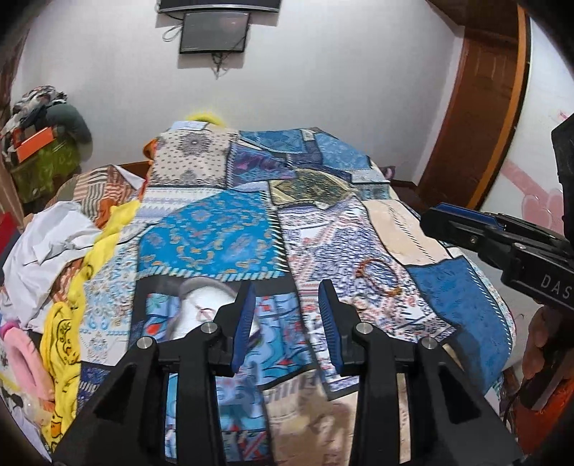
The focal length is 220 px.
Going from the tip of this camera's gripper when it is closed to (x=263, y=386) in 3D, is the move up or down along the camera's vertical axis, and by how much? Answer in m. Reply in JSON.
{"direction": "down", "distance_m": 0.120}

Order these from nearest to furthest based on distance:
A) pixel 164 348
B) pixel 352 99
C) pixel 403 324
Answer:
pixel 164 348
pixel 403 324
pixel 352 99

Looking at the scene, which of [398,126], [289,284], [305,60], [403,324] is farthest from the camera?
[398,126]

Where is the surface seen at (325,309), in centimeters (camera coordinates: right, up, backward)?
(1.8, -3.8, -10.1)

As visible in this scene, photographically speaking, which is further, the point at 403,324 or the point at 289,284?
the point at 289,284

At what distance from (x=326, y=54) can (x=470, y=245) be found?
1598 millimetres

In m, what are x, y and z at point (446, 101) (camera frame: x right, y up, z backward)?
(1.563, 1.276, -1.464)

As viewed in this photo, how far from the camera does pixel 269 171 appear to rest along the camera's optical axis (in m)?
0.67

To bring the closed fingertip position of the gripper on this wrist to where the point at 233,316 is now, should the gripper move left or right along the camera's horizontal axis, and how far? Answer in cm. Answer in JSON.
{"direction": "left", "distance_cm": 2.3}

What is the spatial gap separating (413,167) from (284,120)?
1.49 metres

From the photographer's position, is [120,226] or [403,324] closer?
[403,324]

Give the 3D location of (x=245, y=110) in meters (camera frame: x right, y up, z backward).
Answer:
(-0.281, 0.804, -1.293)

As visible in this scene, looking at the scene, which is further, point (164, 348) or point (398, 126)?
point (398, 126)

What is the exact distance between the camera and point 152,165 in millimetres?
536

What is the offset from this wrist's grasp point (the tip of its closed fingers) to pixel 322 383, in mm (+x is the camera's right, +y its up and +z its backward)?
(31, -97, -27)

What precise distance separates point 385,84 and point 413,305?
1.79 m

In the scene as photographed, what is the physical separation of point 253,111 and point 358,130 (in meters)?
0.85

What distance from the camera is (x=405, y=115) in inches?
62.06

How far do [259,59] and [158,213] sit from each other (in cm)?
121.0

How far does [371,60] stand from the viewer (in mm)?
1190

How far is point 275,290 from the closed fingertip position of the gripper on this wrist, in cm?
15.7

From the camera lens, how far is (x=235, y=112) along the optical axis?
1.28 m

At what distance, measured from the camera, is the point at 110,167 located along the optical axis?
705 millimetres

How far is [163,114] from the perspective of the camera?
3.699 feet

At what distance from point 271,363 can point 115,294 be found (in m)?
0.23

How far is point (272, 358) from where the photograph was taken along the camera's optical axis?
0.21m

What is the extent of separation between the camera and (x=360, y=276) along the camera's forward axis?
25.9cm
